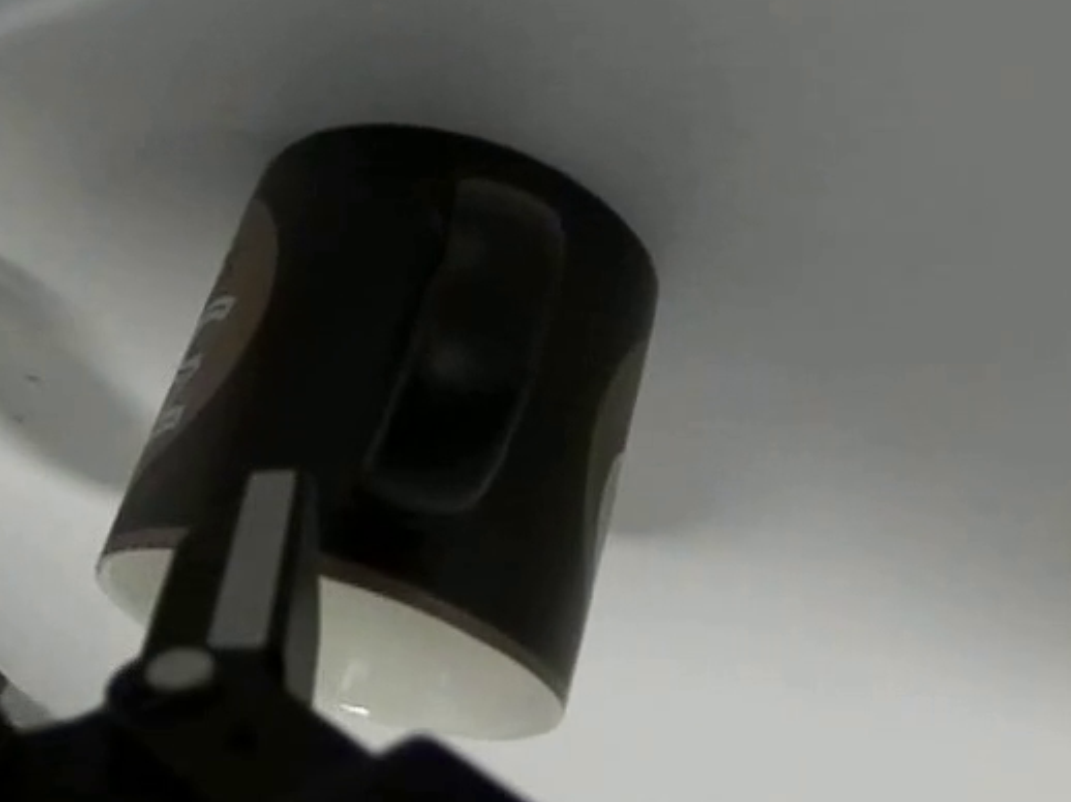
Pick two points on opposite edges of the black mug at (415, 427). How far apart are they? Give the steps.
Actual size ≈ 8.2 cm
Endpoints: (184, 358), (610, 487)
Apparent size = sqrt((610 - 184)^2 + (487 - 358)^2) = 445 px
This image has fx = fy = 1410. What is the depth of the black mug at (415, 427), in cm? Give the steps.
Depth = focal length * actual size / apparent size = 1410 * 8.2 / 445 = 26.0 cm
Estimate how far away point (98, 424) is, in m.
0.449
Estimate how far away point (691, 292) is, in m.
0.285
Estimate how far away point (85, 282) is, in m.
0.363
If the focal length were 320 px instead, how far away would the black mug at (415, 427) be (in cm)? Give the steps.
Depth = focal length * actual size / apparent size = 320 * 8.2 / 445 = 5.9 cm
